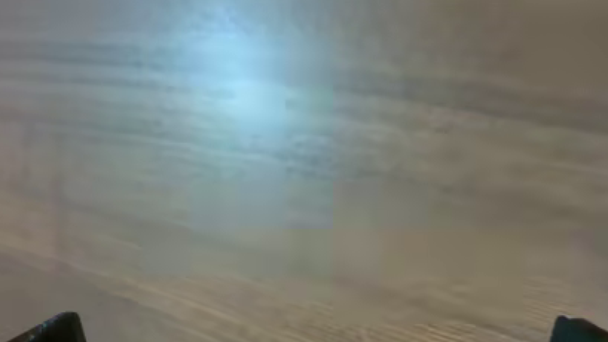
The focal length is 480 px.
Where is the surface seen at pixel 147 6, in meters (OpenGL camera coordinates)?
(-0.095, 0.100, -0.295)

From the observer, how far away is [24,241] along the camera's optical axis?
1.205 ft

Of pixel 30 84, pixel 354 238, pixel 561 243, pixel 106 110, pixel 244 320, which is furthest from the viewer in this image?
pixel 30 84

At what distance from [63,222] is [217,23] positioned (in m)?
0.18

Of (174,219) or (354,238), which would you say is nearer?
(354,238)

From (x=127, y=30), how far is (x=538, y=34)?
238 millimetres

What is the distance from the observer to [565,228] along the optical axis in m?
0.20

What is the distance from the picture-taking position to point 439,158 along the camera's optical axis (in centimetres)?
22.7

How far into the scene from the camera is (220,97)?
0.914 feet

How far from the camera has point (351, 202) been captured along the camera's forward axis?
24.9cm

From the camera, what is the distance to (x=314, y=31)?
249mm

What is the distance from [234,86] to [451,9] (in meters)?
0.12

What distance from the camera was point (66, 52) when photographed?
0.33 meters

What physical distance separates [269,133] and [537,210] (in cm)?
14.0

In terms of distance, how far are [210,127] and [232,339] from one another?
0.416 ft

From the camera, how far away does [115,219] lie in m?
0.32

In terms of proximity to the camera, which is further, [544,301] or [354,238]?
[354,238]

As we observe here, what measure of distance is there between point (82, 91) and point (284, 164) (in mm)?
158

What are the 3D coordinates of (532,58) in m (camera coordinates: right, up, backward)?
(0.100, 0.049, -0.204)

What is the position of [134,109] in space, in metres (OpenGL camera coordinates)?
(-0.106, 0.039, -0.308)

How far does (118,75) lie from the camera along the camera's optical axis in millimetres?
311

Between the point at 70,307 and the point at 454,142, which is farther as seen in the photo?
the point at 70,307

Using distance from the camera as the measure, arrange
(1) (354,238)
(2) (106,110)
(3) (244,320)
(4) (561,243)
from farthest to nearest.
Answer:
(2) (106,110) → (3) (244,320) → (1) (354,238) → (4) (561,243)
